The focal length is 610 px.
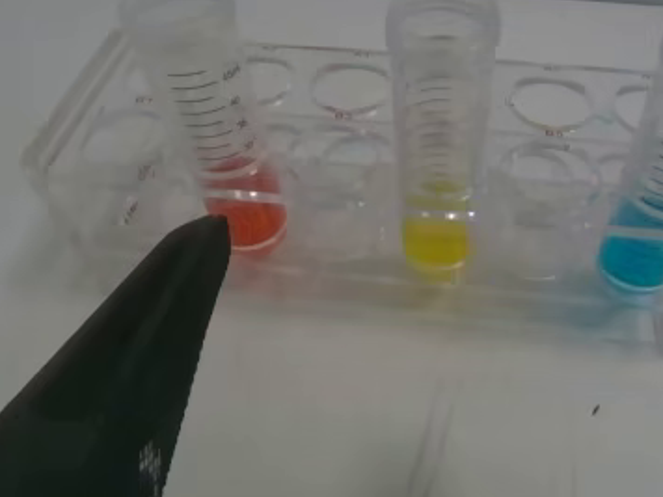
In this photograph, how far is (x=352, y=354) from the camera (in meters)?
0.238

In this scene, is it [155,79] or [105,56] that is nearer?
[155,79]

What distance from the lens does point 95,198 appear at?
31.1 centimetres

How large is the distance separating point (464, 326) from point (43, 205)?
21.2 cm

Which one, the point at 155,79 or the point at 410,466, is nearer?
the point at 155,79

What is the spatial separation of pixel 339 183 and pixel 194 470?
0.381 ft

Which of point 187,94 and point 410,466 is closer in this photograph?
point 187,94

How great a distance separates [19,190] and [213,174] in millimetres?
163

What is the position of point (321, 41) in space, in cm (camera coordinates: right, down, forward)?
(-0.5, -12.6, 37.7)

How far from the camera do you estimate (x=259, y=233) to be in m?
0.229

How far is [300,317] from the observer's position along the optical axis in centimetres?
25.1

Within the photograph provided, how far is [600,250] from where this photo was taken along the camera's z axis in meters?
0.213

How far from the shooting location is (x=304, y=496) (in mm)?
207

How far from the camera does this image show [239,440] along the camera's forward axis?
223 mm

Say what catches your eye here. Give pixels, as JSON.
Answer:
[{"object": "clear rack", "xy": [369, 170]}]

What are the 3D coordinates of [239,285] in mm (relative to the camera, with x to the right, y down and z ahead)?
(-38, 16, 264)

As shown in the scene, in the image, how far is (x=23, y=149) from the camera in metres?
0.338

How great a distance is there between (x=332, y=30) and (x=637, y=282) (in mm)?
252
